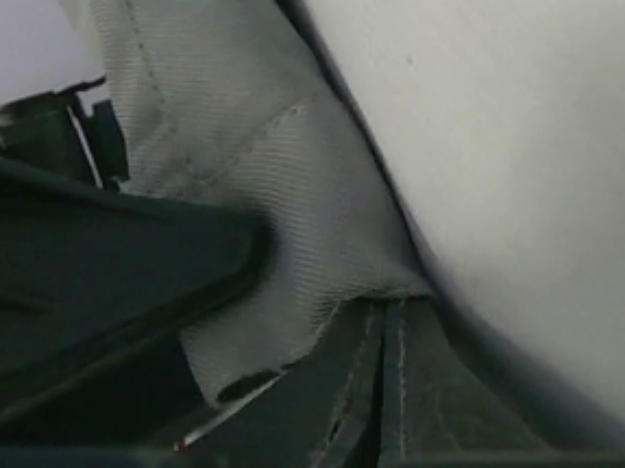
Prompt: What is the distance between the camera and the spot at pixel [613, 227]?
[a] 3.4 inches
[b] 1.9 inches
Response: a

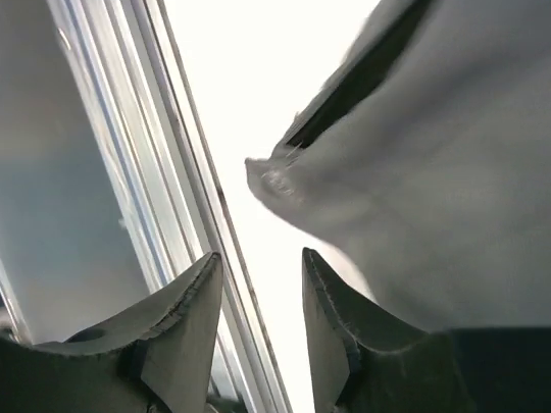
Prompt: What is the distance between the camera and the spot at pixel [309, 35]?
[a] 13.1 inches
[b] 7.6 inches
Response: b

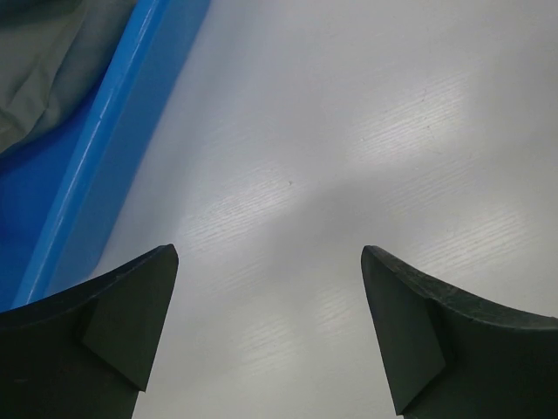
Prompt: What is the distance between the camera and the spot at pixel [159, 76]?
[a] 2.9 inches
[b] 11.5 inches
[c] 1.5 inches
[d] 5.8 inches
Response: b

